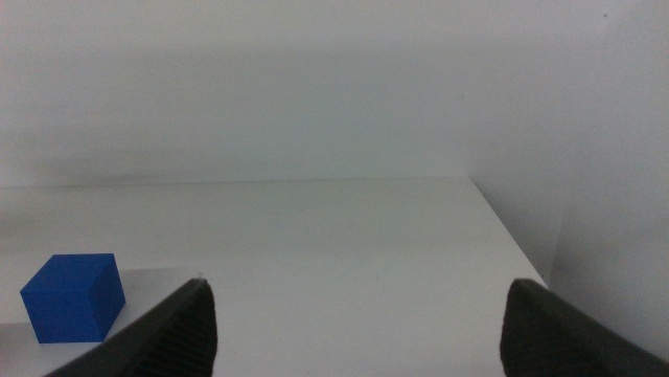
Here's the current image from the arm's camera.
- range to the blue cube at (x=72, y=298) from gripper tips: 12in
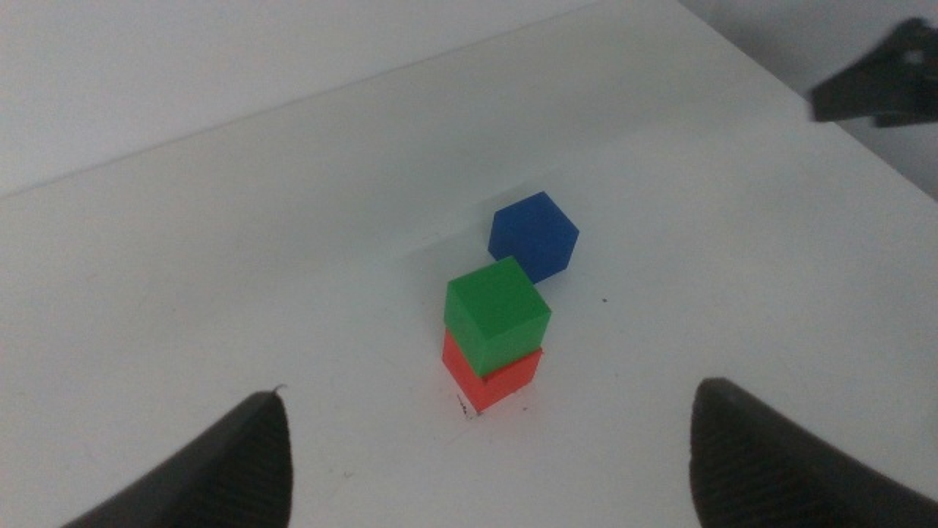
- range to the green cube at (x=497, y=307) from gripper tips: 12in
